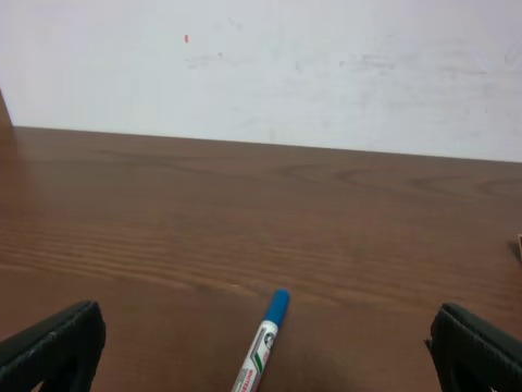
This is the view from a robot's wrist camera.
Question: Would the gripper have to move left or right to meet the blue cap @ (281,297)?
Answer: right

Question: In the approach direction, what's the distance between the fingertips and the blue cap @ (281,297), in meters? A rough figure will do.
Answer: 0.17

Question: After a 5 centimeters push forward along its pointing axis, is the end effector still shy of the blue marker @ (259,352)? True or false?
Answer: true

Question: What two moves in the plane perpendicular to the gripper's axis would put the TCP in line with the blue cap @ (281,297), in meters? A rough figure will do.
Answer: 0.01 right and 0.14 down

